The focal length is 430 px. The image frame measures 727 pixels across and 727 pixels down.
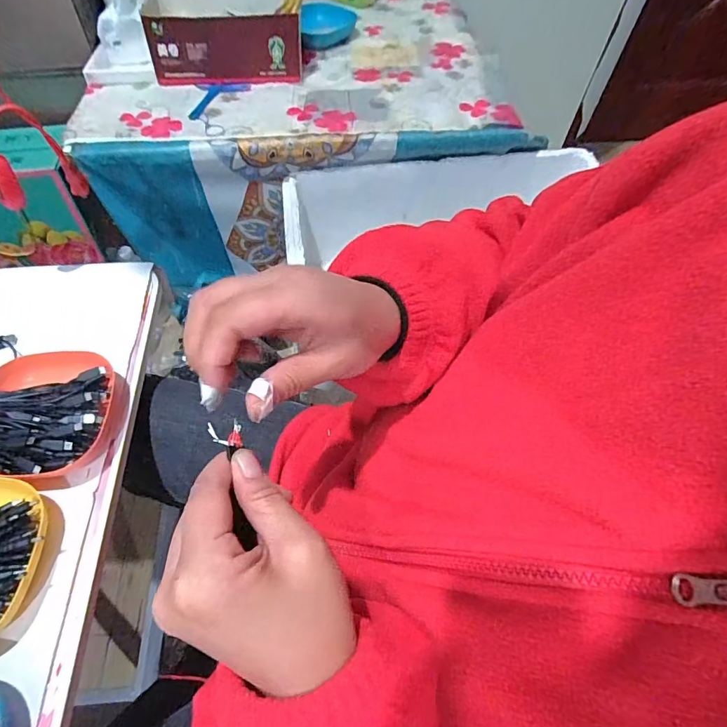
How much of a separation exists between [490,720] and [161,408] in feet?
1.329

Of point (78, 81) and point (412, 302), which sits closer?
point (412, 302)

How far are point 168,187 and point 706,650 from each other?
0.829m

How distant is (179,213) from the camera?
2.558ft

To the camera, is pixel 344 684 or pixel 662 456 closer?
pixel 344 684

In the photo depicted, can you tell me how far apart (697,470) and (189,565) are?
0.197 m

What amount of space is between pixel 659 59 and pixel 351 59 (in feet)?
3.884

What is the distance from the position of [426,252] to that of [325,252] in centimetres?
62.1

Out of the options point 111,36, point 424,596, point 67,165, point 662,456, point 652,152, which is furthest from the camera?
point 111,36

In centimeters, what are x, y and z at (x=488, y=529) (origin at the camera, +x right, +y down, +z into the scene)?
(6.0, 8.5, 21.9)

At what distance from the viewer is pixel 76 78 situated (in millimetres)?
800

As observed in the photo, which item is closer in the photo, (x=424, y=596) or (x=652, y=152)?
(x=424, y=596)

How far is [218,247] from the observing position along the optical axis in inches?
34.15

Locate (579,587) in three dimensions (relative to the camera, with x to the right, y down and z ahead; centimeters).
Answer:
(8.9, 9.6, 18.6)

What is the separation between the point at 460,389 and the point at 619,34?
158.6 centimetres

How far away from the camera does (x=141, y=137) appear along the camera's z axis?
678mm

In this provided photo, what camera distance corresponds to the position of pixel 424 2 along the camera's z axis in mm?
1012

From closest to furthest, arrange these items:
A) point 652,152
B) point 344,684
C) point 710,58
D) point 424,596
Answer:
point 344,684 → point 424,596 → point 652,152 → point 710,58

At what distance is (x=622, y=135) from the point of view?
1751 mm

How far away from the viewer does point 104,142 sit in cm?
66.9

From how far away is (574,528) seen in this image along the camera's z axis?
195mm

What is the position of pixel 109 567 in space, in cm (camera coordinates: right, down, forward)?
(-49.7, 39.8, 74.8)

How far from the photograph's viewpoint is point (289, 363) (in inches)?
9.07
